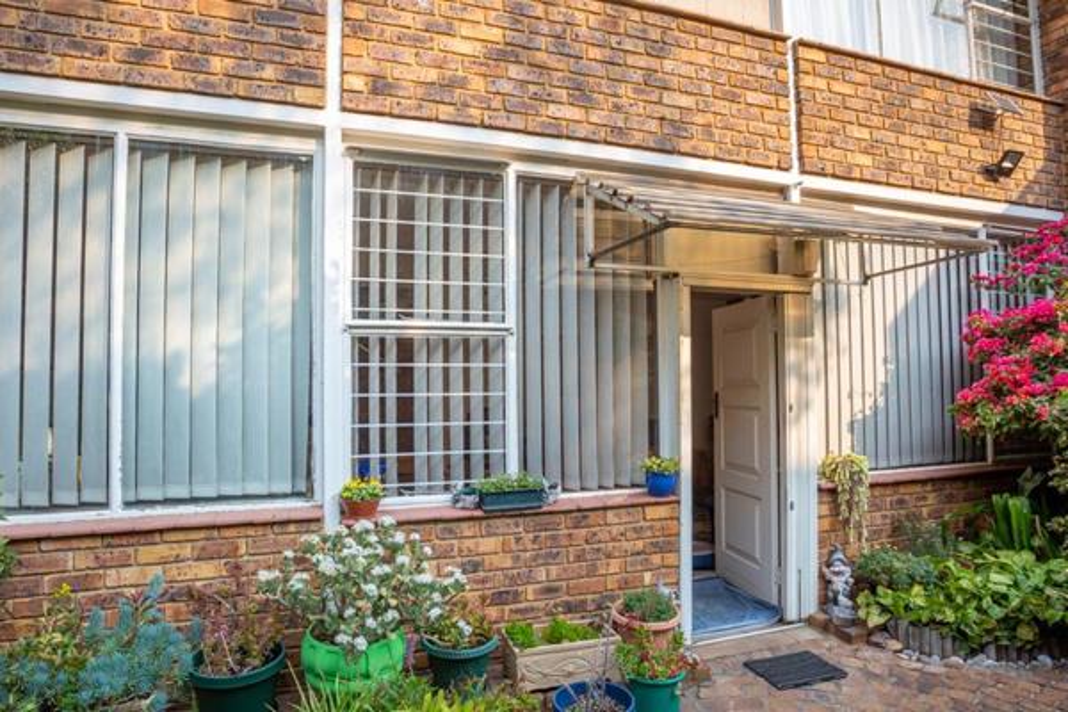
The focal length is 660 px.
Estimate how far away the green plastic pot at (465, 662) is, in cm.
333.9
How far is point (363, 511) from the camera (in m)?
3.59
